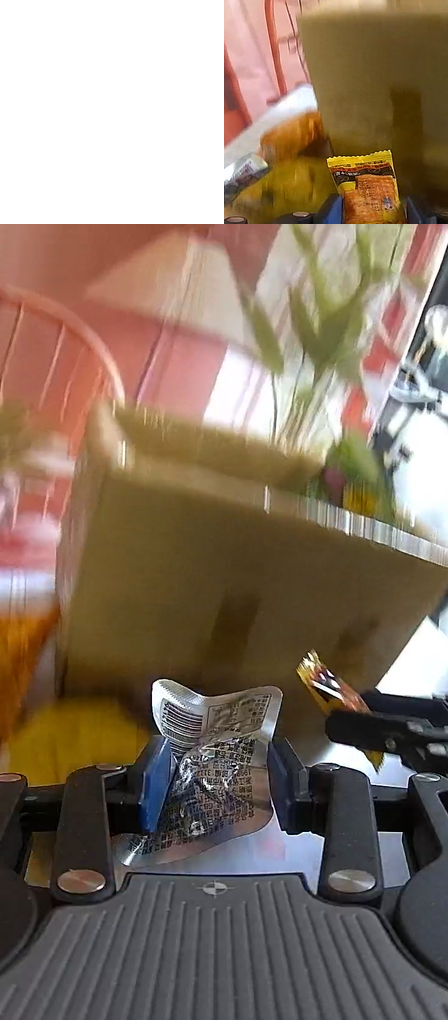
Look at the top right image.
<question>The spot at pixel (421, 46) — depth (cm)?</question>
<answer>The camera is 21.6 centimetres from the spot at pixel (421, 46).</answer>
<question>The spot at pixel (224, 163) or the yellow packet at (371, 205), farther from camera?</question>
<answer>That would be the spot at pixel (224, 163).</answer>
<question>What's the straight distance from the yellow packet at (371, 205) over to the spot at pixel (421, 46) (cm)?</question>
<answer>Looks like 13.1 centimetres.</answer>
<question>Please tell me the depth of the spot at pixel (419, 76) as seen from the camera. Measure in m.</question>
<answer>0.231 metres or so.</answer>
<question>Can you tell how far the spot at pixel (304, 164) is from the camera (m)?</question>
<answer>Roughly 0.305 metres from the viewpoint.</answer>
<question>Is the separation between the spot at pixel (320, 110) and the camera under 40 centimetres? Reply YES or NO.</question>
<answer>YES</answer>
